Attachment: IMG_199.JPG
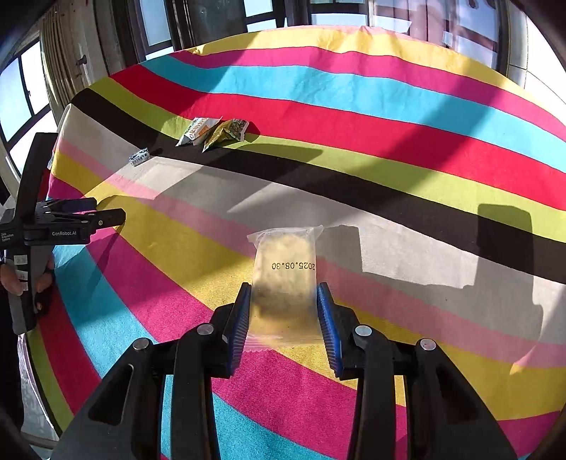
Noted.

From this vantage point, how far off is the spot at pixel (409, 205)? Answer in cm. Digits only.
17.5

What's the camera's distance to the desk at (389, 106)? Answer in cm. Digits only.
22.1

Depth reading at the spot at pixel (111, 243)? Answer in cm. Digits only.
18.3

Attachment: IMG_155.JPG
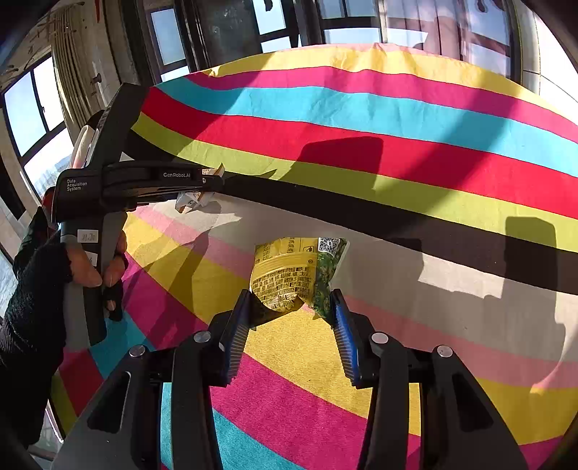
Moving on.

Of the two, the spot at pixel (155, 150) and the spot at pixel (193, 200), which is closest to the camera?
spot at pixel (193, 200)

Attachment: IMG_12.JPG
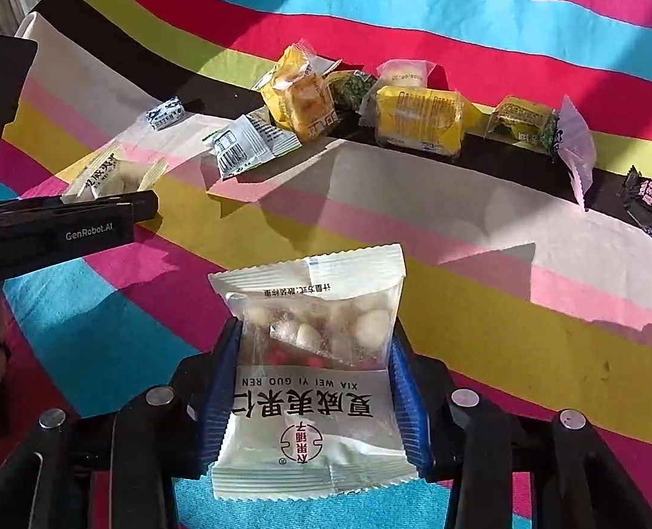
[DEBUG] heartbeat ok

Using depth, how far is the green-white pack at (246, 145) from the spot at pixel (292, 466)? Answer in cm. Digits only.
19.7

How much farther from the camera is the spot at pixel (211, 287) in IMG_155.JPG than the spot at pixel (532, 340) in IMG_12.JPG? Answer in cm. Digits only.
2.9

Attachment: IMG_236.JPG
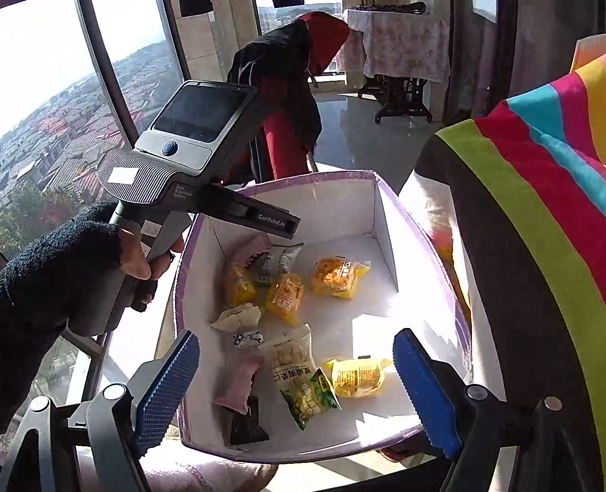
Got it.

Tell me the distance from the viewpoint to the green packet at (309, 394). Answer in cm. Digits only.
28.7

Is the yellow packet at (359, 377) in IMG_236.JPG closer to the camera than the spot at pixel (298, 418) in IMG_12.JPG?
no

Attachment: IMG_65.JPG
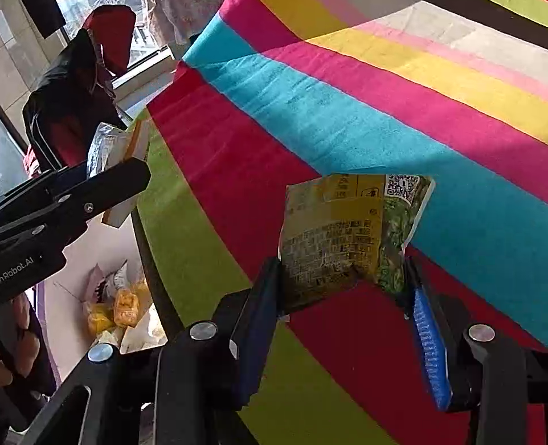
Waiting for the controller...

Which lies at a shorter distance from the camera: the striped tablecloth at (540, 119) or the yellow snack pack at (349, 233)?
yellow snack pack

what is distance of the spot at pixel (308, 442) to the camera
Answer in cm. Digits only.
12.1

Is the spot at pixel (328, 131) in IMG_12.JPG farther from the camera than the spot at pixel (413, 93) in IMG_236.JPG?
no

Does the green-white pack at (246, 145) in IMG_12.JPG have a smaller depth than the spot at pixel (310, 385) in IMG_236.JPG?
yes

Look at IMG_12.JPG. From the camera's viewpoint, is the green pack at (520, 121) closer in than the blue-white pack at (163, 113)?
yes

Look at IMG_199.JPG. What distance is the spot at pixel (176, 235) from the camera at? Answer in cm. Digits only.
18.0

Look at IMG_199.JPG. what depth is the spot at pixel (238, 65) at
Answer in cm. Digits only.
29.9

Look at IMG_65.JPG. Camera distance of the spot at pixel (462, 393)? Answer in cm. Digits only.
6.0

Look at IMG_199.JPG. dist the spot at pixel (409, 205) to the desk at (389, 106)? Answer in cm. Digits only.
14.7

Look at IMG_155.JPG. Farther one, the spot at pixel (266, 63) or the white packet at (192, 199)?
spot at pixel (266, 63)

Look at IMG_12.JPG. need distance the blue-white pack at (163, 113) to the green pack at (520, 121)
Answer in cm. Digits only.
30.7

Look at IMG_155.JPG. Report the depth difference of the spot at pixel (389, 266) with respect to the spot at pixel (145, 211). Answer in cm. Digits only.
-12.0

